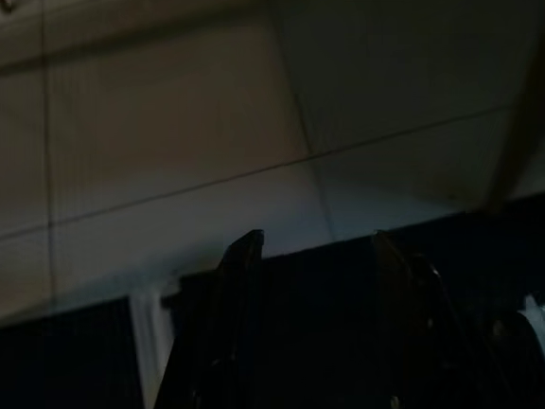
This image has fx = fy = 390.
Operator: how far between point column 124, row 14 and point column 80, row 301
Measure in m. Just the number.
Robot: 0.61
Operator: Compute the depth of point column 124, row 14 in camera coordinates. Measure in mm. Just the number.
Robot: 837
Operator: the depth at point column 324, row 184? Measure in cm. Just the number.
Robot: 62
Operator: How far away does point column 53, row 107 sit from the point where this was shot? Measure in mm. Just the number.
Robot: 794
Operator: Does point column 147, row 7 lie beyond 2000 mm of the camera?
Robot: no
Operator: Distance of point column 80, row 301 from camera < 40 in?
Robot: yes
